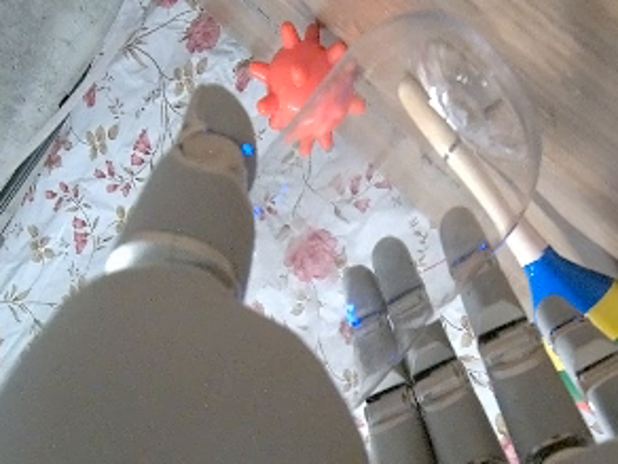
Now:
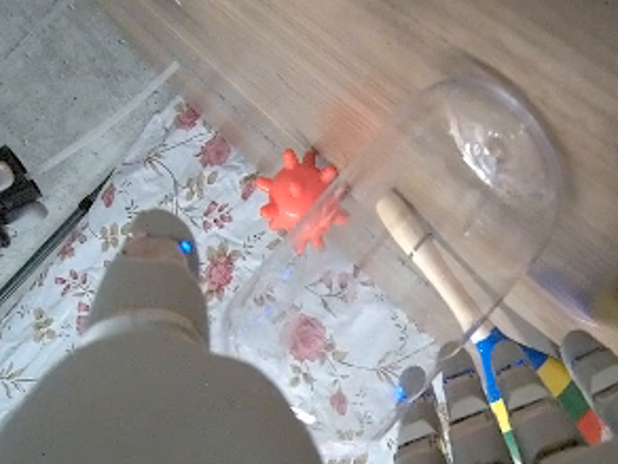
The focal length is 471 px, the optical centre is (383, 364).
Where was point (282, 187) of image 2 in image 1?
[282, 73]
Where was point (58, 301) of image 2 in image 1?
[51, 217]
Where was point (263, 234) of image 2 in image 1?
[264, 132]
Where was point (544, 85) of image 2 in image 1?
out of view
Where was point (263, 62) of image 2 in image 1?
out of view
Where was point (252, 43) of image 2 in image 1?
out of view
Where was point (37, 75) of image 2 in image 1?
out of view
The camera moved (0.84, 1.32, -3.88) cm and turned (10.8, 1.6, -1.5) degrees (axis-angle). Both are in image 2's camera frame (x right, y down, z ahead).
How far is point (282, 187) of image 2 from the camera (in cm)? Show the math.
In image 1: (282, 73)
Lens distortion: small, but non-square pixels can throw off triangulation
Depth by eye ≈ 35.2 cm
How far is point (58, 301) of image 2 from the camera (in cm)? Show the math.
In image 1: (51, 217)
Lens distortion: small, but non-square pixels can throw off triangulation
Depth by eye ≈ 86.8 cm
